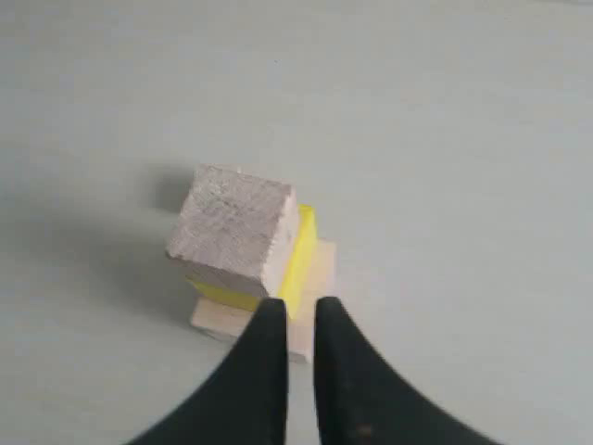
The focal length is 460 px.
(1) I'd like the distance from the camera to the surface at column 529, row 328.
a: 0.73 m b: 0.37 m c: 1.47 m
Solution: b
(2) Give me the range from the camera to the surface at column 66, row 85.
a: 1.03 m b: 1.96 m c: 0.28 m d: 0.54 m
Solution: d
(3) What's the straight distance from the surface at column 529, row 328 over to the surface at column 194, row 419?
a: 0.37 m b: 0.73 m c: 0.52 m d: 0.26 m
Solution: a
